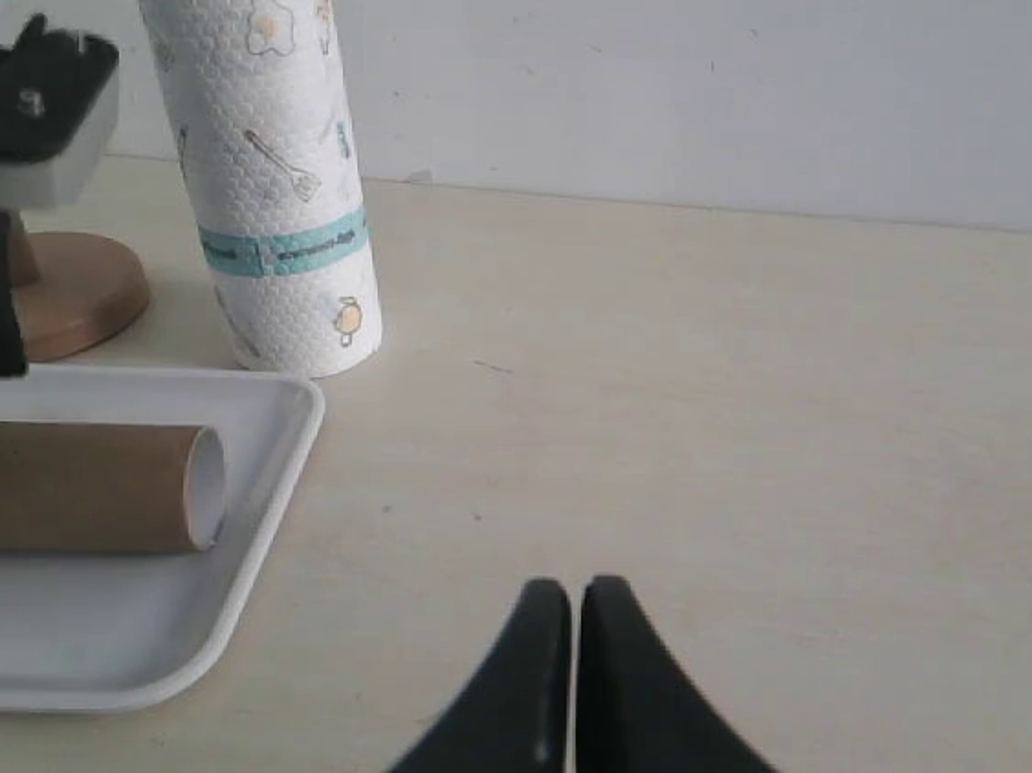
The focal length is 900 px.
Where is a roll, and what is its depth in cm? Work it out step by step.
Location: (275, 182)
Edges: (190, 199), (356, 158)
Size in pixels = sqrt((356 - 190)^2 + (199 - 158)^2) = 171 px
True size: about 7.7 cm
Distance from the camera = focal length * true size / size in pixels = 900 * 7.7 / 171 = 40.5 cm
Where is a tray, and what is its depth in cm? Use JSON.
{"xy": [112, 621], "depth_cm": 33.5}
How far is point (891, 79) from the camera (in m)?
0.577
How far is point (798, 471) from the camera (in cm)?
41.6
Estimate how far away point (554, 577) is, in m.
0.359
